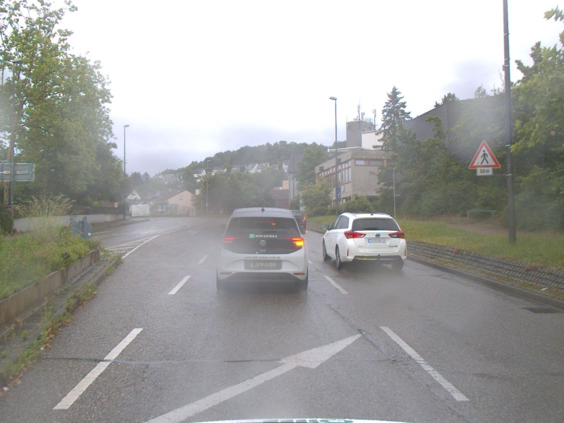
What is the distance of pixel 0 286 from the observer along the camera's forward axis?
21.7 feet

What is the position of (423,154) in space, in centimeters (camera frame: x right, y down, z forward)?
(1239, -476, 4982)

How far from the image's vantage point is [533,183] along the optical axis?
110ft

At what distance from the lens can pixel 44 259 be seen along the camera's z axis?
30.6 feet

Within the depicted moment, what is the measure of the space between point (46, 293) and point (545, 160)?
34178 mm

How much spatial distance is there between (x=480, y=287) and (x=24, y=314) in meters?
8.49

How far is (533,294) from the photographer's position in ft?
34.0

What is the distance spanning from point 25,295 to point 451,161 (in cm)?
4213

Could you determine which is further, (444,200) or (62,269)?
(444,200)

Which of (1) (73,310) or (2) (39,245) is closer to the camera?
(1) (73,310)

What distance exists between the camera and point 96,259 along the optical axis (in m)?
14.4

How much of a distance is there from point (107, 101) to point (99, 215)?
472 inches

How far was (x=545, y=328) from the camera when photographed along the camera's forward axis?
7.66 m

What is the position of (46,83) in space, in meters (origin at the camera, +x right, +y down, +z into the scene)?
(-15.72, -8.13, 37.86)

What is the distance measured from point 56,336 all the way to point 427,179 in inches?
1664

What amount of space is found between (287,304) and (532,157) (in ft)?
99.5

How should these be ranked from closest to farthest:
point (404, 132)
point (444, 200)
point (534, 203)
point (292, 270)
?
point (292, 270) < point (534, 203) < point (444, 200) < point (404, 132)

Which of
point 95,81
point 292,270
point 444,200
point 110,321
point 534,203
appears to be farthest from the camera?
point 95,81

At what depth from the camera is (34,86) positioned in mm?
43999

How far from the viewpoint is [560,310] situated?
29.7 feet

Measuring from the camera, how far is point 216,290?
1025cm

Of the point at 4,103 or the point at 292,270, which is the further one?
the point at 4,103

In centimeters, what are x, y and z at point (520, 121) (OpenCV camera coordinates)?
(515, -185, 1231)
